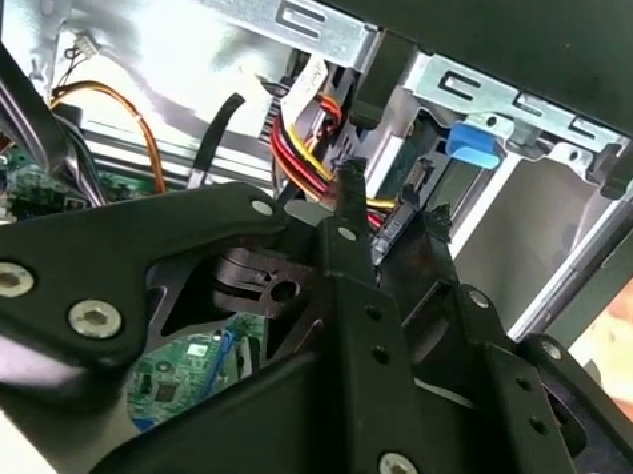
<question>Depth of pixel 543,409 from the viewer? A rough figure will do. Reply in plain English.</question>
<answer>Approximately 87 mm.</answer>
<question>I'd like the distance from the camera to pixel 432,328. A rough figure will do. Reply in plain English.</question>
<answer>Close to 119 mm.</answer>
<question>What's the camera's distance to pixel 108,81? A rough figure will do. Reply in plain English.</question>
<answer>The camera is 293 mm from pixel 108,81.</answer>
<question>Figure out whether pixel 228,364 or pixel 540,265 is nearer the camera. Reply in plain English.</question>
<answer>Closer: pixel 540,265</answer>
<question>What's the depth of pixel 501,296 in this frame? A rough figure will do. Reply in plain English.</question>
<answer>Close to 256 mm.</answer>
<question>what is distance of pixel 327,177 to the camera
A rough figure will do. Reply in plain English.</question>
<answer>164 mm from the camera.</answer>
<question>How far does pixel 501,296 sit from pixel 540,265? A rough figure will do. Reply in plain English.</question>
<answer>I'd say 29 mm.</answer>
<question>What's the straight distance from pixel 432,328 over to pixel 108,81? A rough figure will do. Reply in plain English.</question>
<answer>I get 246 mm.</answer>
